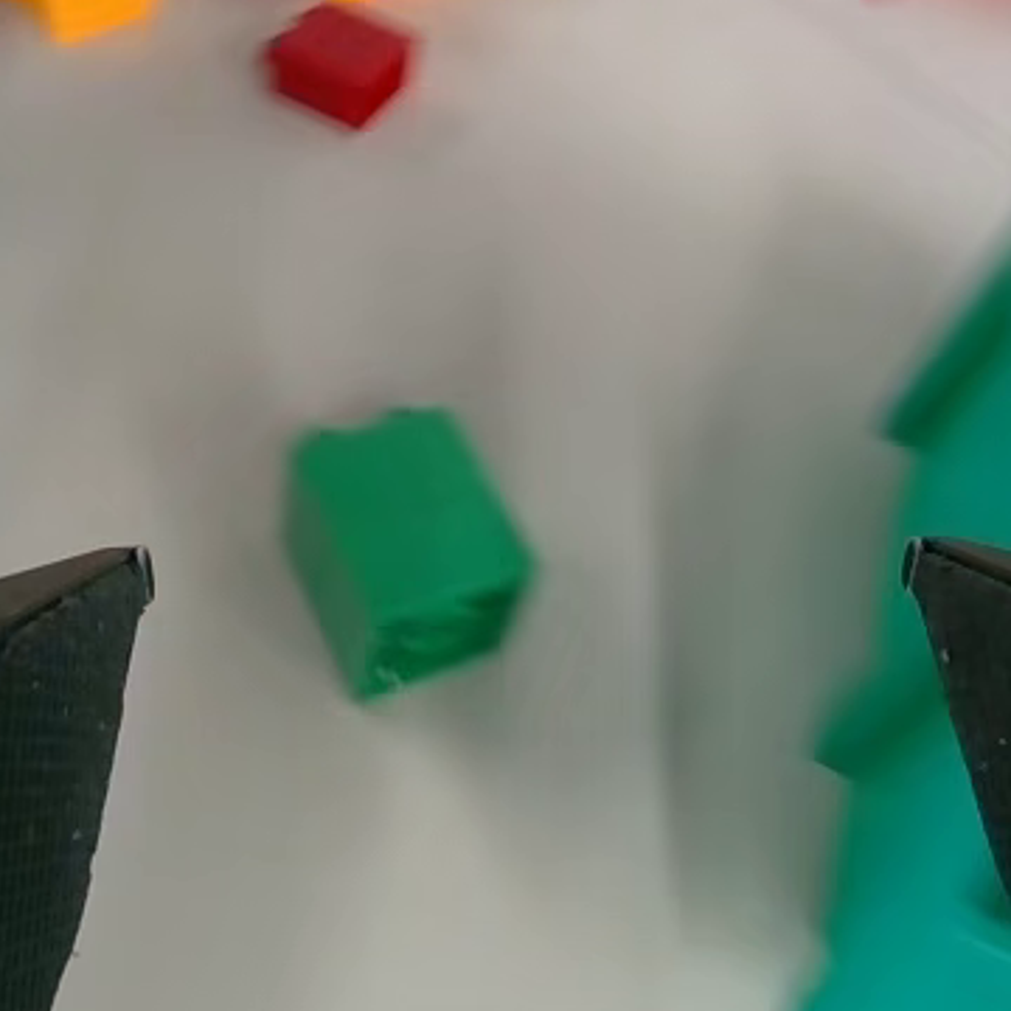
width across the green block located at x=408, y=554: 1.6 inches.
